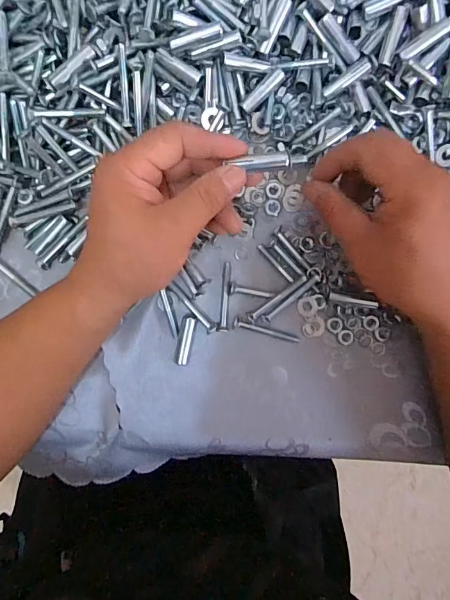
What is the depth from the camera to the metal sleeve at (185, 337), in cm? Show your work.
Edge pixels: (190, 314), (179, 365)
True size across the view ≈ 4.2 cm
Apparent size = √((190 − 179)² + (365 − 314)²) = 52 px
Focal length ≈ 420 px
Distance from the camera = focal length × true size ÷ apparent size = 420 × 4.2 ÷ 52 = 33.9 cm
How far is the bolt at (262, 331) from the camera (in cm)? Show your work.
Edge pixels: (233, 322), (300, 339)
True size across the view ≈ 5.6 cm
Apparent size = √((300 − 233)² + (339 − 322)²) = 69 px
Distance from the camera = focal length × true size ÷ apparent size = 420 × 5.6 ÷ 69 = 34.1 cm
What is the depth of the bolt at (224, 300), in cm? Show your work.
Edge pixels: (228, 262), (222, 331)
True size across the view ≈ 5.6 cm
Apparent size = √((228 − 222)² + (331 − 262)²) = 69 px
Distance from the camera = focal length × true size ÷ apparent size = 420 × 5.6 ÷ 69 = 34.1 cm
